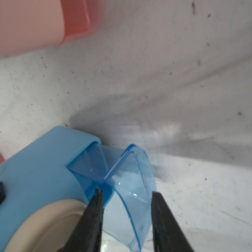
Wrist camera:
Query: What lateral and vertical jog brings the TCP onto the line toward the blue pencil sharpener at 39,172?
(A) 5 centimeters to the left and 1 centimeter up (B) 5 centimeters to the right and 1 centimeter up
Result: A
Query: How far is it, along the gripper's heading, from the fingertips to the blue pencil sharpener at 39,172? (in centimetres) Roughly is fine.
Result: 1 centimeter
